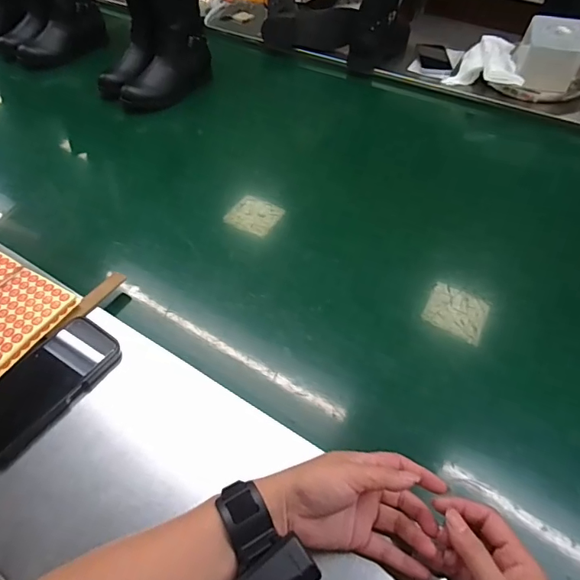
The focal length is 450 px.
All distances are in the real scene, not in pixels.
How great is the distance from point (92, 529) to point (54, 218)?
5.626ft

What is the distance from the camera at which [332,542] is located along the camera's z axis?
0.408 metres

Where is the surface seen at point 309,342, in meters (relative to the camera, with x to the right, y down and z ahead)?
(0.023, 0.063, 0.581)

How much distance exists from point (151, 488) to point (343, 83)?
1.014m

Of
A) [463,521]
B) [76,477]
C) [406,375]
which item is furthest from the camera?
[406,375]

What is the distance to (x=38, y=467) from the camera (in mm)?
440

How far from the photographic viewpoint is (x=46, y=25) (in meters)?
1.007

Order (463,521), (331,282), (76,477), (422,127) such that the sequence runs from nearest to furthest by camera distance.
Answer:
(463,521), (76,477), (331,282), (422,127)

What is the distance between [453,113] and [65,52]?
982mm

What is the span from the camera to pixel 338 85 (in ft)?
3.645

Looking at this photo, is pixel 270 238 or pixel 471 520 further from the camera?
pixel 270 238

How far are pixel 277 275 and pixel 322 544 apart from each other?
33.8 cm

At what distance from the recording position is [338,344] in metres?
0.578

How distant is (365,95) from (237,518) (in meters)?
1.020

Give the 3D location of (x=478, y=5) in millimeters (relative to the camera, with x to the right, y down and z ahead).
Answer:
(901, -1366, 2095)

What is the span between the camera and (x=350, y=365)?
561 mm

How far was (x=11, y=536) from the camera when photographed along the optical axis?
403mm

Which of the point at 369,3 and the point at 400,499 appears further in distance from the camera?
the point at 369,3

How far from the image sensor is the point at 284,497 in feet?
1.294

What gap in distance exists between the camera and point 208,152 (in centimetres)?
92.9

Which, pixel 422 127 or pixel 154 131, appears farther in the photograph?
pixel 422 127

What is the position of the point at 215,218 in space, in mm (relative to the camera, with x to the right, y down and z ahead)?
(-124, -121, 723)

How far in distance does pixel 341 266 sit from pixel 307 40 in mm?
701
